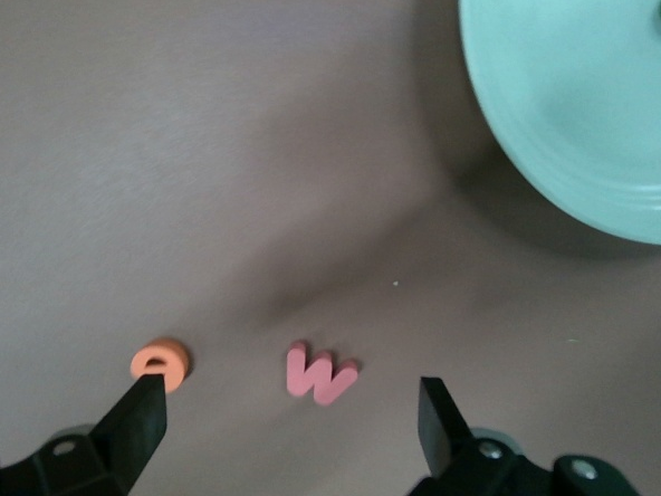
[request] what's the side-to-side gap from the fingers to the blue plate near column 571, row 49
Measure in centimeters. Roughly is fine. Format: JSON Use signs: + is right.
[reply] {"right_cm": 11}
[request] Camera-to-blue plate near column 571, row 49 range? Measure in centimeters. Roughly is fine. Format: JSON
[reply] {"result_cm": 18}
